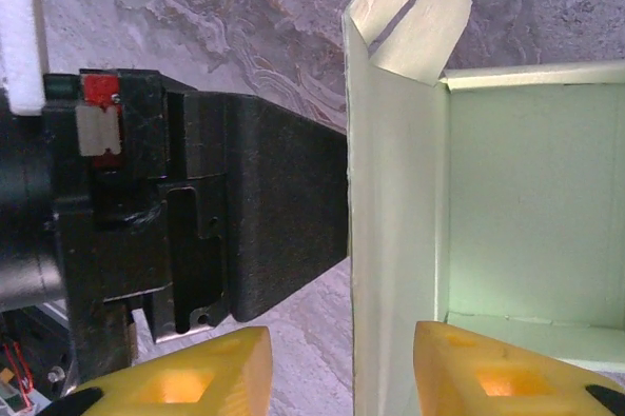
fingers to the box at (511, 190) forward along the approach axis: 14.9 centimetres.
the box side relative to gripper (left/right): Right.
